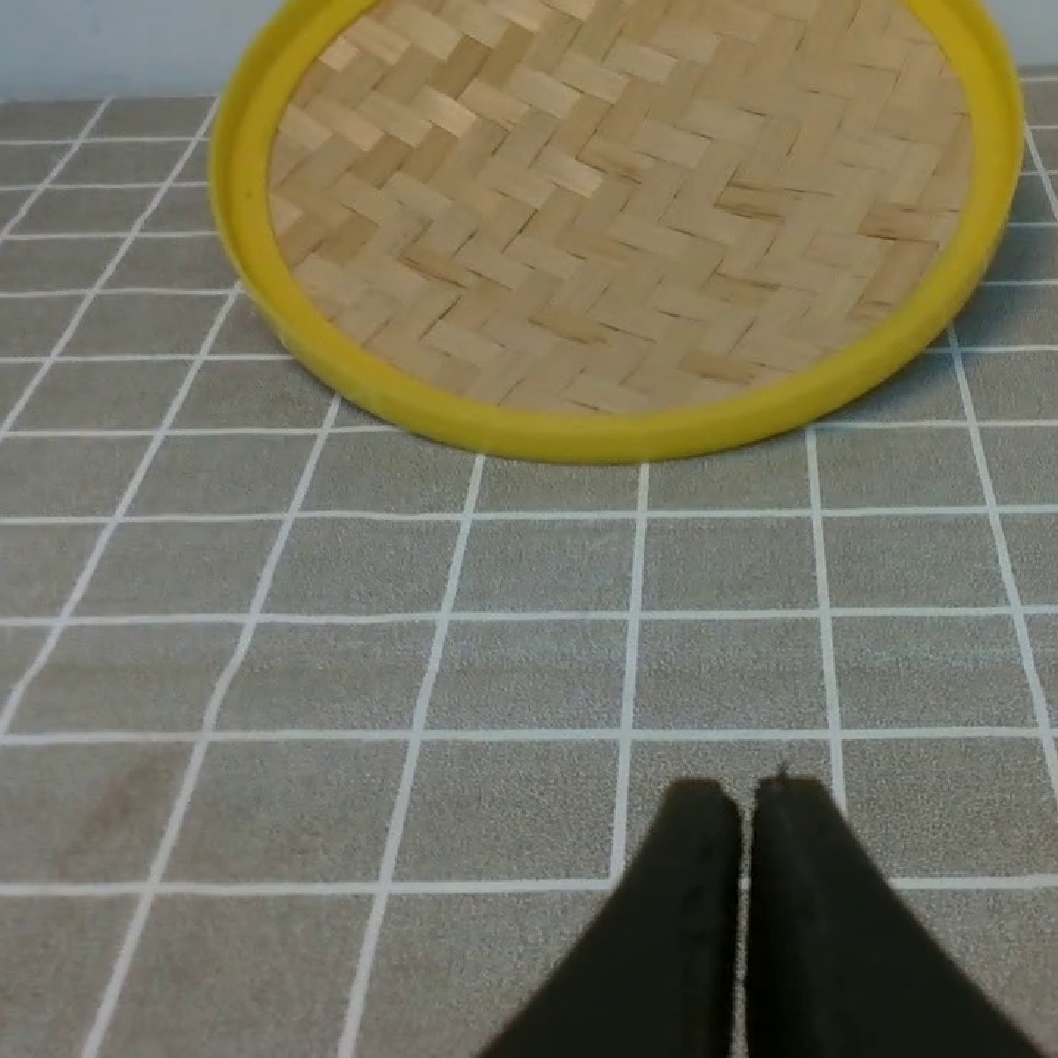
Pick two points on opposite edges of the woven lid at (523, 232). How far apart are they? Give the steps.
Real size ~ 23.6 cm
Endpoints: (221, 232), (1001, 232)
Size in pixels = 1001 - 221 = 780 px
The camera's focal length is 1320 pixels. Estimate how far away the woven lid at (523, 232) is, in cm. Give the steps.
Depth = focal length * real size / size in pixels = 1320 * 23.6 / 780 = 39.9 cm
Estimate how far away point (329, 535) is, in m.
0.35
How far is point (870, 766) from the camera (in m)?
0.29
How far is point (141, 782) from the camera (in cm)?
28.7
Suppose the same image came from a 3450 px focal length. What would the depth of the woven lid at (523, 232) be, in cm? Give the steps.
Depth = focal length * real size / size in pixels = 3450 * 23.6 / 780 = 104.4 cm
